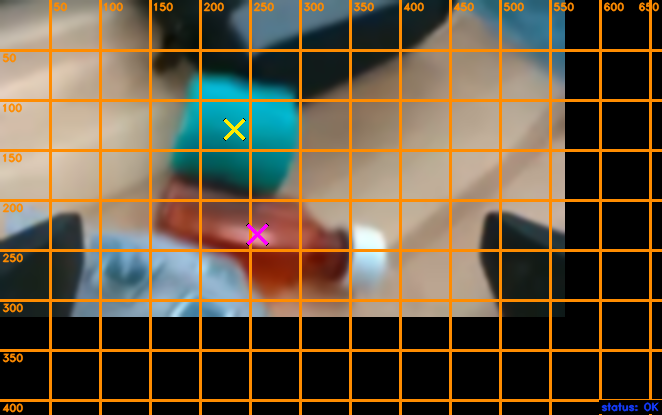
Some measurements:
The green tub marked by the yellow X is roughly 53 mm across.
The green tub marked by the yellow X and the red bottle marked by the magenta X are 48 mm apart.
